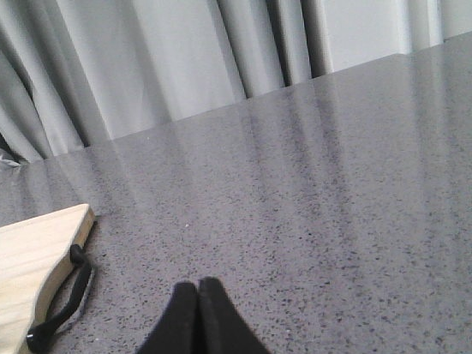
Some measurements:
What translation of the gripper, in its own frame, lands the fingertips on the black handle at (40, 334) in mm?
Answer: left: 97, down: 98, forward: 114
